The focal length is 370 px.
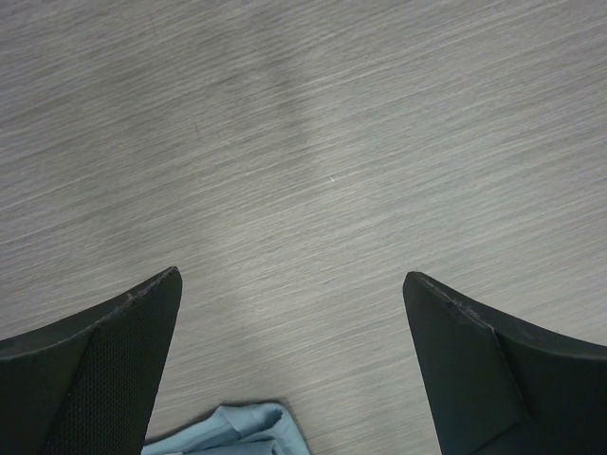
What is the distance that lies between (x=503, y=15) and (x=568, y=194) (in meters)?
0.158

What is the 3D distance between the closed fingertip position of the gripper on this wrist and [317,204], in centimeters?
15.3

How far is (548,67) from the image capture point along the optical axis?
0.274 metres

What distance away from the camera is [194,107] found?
262mm

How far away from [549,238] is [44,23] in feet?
1.377

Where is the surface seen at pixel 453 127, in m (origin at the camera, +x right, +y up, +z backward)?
(0.115, 0.078, -0.284)

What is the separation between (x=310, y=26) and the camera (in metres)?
0.249

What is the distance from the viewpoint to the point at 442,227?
1.032ft

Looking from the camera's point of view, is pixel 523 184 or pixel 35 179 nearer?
pixel 35 179

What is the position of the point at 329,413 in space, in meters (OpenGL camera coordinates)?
(0.026, -0.190, -0.382)

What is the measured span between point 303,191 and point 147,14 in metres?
0.157

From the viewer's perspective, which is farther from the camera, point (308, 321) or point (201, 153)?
point (308, 321)

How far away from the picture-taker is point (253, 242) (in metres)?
0.304

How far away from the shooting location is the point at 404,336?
35.4 cm

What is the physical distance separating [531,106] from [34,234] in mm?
395

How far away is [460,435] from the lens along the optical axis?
0.326ft

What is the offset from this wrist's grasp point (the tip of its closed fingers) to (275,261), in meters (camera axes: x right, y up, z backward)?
(-0.021, -0.008, -0.162)

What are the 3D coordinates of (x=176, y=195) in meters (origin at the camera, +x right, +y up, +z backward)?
(-0.097, 0.026, -0.284)

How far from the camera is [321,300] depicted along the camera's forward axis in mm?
330

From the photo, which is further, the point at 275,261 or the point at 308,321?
the point at 308,321

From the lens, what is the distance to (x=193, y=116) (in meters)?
0.264

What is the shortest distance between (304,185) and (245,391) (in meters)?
0.212

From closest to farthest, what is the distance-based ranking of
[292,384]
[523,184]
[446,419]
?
[446,419], [523,184], [292,384]

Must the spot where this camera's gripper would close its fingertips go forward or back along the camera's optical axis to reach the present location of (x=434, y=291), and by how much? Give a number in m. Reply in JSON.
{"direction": "back", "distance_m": 0.031}

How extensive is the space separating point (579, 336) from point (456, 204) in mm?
214

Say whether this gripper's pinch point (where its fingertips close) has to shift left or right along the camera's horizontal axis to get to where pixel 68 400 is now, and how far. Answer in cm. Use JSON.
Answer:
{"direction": "left", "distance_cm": 4.4}

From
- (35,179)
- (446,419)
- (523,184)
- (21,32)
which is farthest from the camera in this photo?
(523,184)
